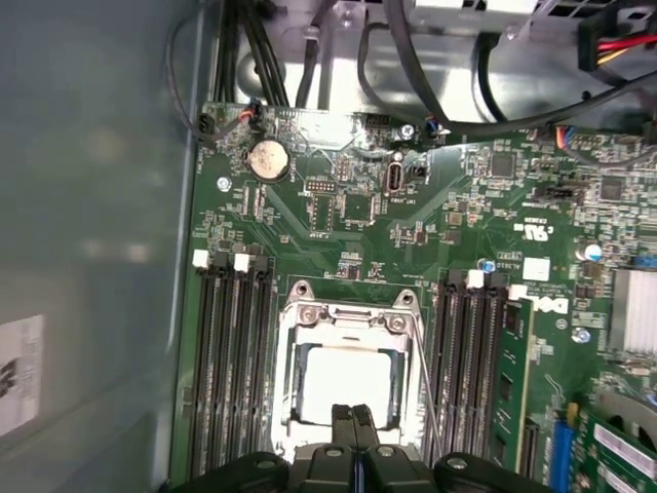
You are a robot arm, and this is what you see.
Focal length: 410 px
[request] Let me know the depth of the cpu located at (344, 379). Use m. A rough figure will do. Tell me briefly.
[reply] 0.21 m, roughly.
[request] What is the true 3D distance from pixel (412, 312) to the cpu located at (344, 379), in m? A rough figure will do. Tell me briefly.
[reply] About 0.05 m, straight-line.
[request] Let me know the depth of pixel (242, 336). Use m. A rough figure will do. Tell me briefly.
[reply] Maybe 0.21 m.
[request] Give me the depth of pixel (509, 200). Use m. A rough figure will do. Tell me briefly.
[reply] Around 0.21 m.
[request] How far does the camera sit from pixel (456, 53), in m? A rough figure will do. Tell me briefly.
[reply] About 0.23 m from the camera.
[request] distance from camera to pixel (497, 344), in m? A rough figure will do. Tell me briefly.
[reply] About 0.21 m.
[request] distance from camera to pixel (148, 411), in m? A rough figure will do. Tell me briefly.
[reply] Roughly 0.19 m.
